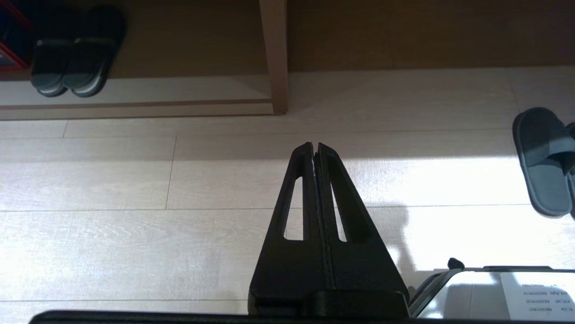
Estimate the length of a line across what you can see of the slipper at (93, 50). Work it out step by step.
Real size ≈ 10.1 cm
Edges: (74, 43), (113, 57)
Apparent size = √((113 - 74)² + (57 - 43)²) = 41 px
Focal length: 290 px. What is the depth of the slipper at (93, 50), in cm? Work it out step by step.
Depth = focal length · real size / apparent size = 290 · 10.1 / 41 = 71.4 cm
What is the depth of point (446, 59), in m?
0.826
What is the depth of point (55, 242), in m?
0.673
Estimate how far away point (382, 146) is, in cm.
74.1
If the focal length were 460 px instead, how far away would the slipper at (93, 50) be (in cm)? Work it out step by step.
Depth = focal length · real size / apparent size = 460 · 10.1 / 41 = 113.3 cm
